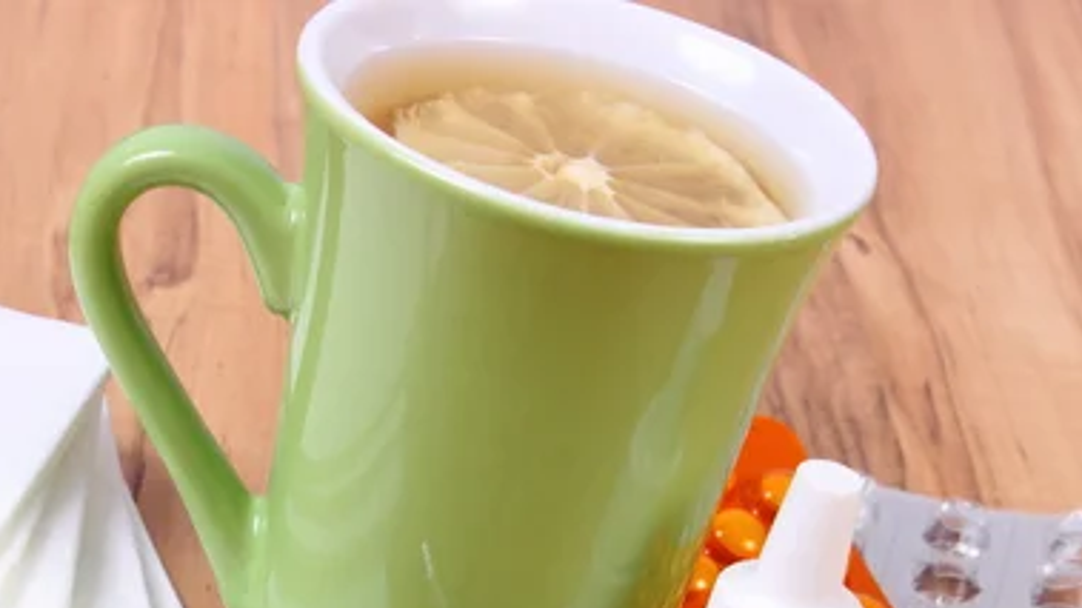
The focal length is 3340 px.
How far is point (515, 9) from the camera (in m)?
0.418
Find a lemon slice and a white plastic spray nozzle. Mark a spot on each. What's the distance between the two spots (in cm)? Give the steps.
Lemon slice: at (589, 155), depth ≈ 40.3 cm
White plastic spray nozzle: at (812, 535), depth ≈ 38.8 cm
Difference across the image ≈ 5.2 cm
Depth difference = 40.3 - 38.8 = 1.5 cm
Total distance = √(difference across the image² + depth difference²) = √(5.2² + 1.5²) = 5.4 cm
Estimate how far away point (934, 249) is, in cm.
59.5
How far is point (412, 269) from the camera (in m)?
0.382
